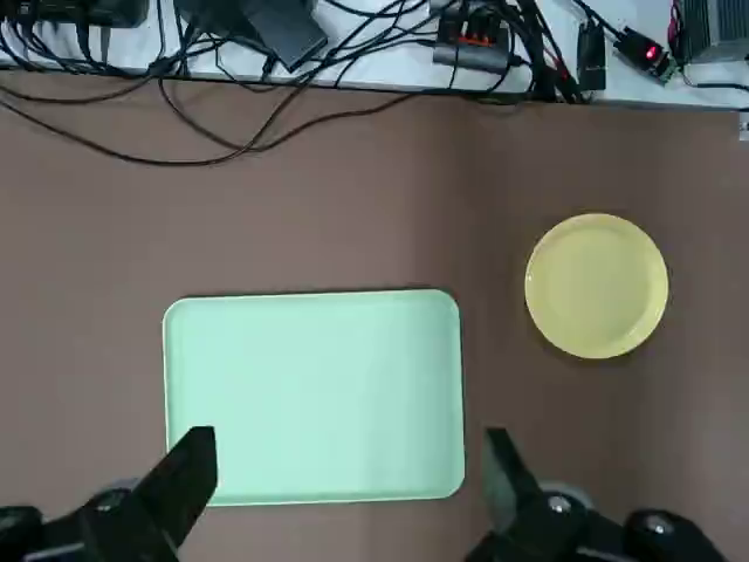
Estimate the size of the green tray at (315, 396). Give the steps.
Real size ≈ 39.0 cm
Edge pixels: (164, 403), (462, 393)
Size in the image = √((462 - 164)² + (403 - 393)²) = 298 px
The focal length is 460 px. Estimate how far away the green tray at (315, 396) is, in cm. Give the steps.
Depth = focal length × real size / size in the image = 460 × 39.0 / 298 = 60.2 cm
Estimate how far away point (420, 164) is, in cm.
59.8
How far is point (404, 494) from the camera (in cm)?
59.0
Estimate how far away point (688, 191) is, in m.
0.599
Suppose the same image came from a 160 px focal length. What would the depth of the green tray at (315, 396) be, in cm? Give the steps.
Depth = focal length × real size / size in the image = 160 × 39.0 / 298 = 20.9 cm
